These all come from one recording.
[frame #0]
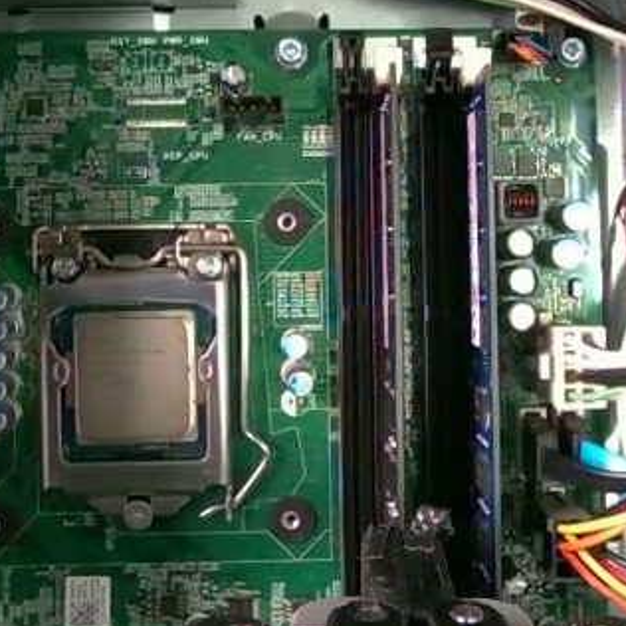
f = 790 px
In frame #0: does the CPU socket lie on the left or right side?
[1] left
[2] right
1

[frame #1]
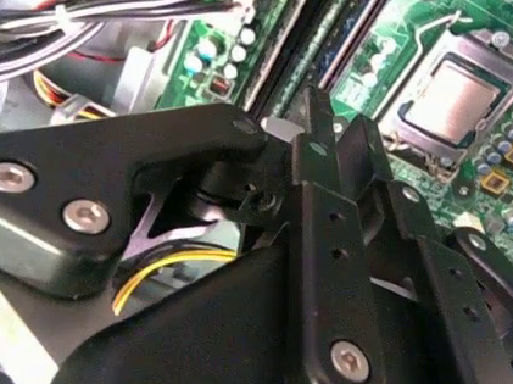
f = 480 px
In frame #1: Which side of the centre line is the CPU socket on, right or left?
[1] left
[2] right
2

